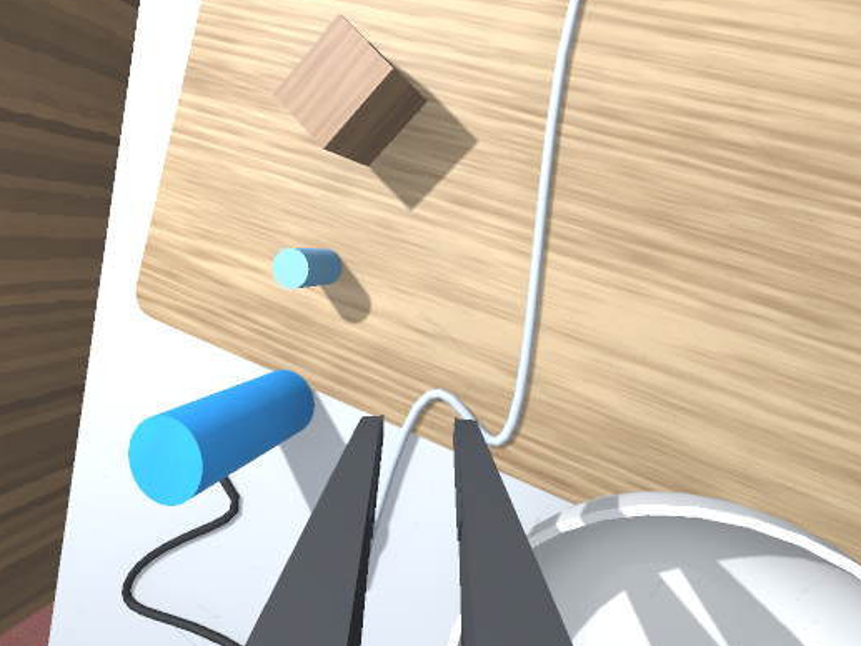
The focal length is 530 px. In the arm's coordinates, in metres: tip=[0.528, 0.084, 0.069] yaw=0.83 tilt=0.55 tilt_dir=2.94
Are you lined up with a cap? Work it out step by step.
Cap: at (307, 267)
Where the gripper would land: (489, 355)
Offset right in the image ≈ -0.071 m
Offset up in the image ≈ 0.034 m
Image right, in the arm's axes = (cos(yaw), sin(yaw)) = (cos(0.83), sin(0.83)) = (0.675, 0.738)
Image up, in the arm's axes = (-sin(yaw), cos(yaw)) = (-0.738, 0.675)
Move = offset right × image right + offset up × image up = -0.071 × (0.675, 0.738) + 0.034 × (-0.738, 0.675) = (-0.073, -0.029) m
Target = tip + move = (0.528, 0.084) + (-0.073, -0.029) = (0.455, 0.055) m
Length of the move = √((-0.073)² + (-0.029)²) = 0.079 m
Lined up (within 0.02 m)? 0.079 ≥ 0.02, so no
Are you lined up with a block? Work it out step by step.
Block: at (348, 95)
Where the gripper would land: (489, 355)
Offset right in the image ≈ -0.049 m
Offset up in the image ≈ 0.099 m
Image right, in the arm's axes = (cos(yaw), sin(yaw)) = (cos(0.83), sin(0.83)) = (0.675, 0.738)
Image up, in the arm's axes = (-sin(yaw), cos(yaw)) = (-0.738, 0.675)
Move = offset right × image right + offset up × image up = -0.049 × (0.675, 0.738) + 0.099 × (-0.738, 0.675) = (-0.106, 0.031) m
Target = tip + move = (0.528, 0.084) + (-0.106, 0.031) = (0.422, 0.115) m
Length of the move = √((-0.106)² + 0.031²) = 0.110 m
Lined up (within 0.02 m)? 0.110 ≥ 0.02, so no
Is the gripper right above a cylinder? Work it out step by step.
Cylinder: at (217, 435)
Where the gripper would land: (489, 355)
Offset right in the image ≈ -0.085 m
Offset up in the image ≈ -0.025 m
Image right, in the arm's axes = (cos(yaw), sin(yaw)) = (cos(0.83), sin(0.83)) = (0.675, 0.738)
Image up, in the arm's axes = (-sin(yaw), cos(yaw)) = (-0.738, 0.675)
Move = offset right × image right + offset up × image up = -0.085 × (0.675, 0.738) + (-0.025) × (-0.738, 0.675) = (-0.039, -0.080) m
Target = tip + move = (0.528, 0.084) + (-0.039, -0.080) = (0.489, 0.004) m
Length of the move = √((-0.039)² + (-0.080)²) = 0.089 m
Lined up (within 0.02 m)? 0.089 ≥ 0.02, so no
